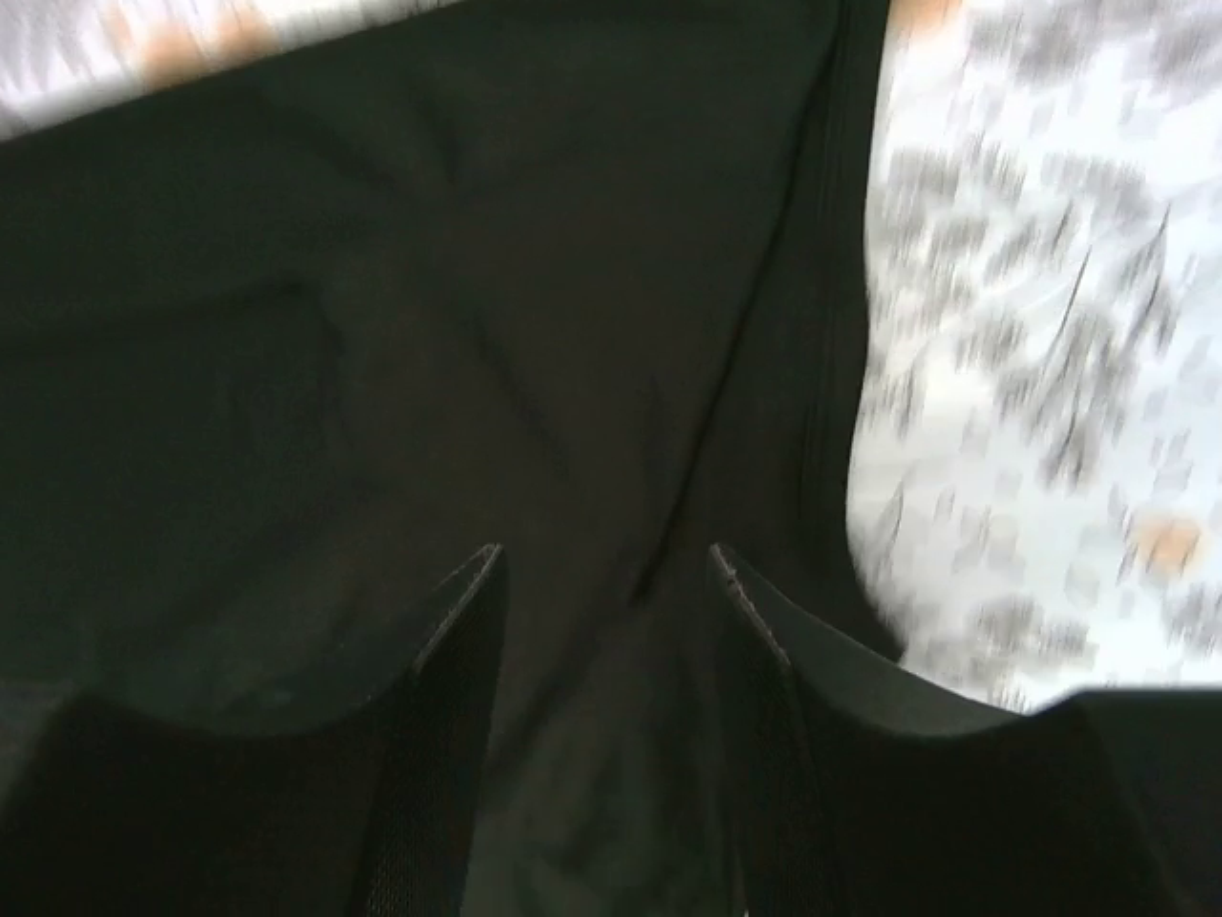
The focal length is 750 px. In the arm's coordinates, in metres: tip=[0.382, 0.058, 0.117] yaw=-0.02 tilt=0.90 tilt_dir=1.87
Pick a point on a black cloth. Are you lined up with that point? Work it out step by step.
Black cloth: at (371, 304)
Spot straight below the gripper: (725, 517)
Gap right in the image ≈ -0.137 m
Gap up in the image ≈ 0.077 m
Image right, in the arm's axes = (cos(yaw), sin(yaw)) = (cos(-0.02), sin(-0.02)) = (1.000, -0.020)
Image up, in the arm's axes = (-sin(yaw), cos(yaw)) = (0.020, 1.000)
Move = gap right × image right + gap up × image up = -0.137 × (1.000, -0.020) + 0.077 × (0.020, 1.000) = (-0.135, 0.080) m
Target = tip + move = (0.382, 0.058) + (-0.135, 0.080) = (0.247, 0.138) m
Distance to move = √((-0.135)² + 0.080²) = 0.157 m
Lined up (within 0.02 m)? 0.157 ≥ 0.02, so no
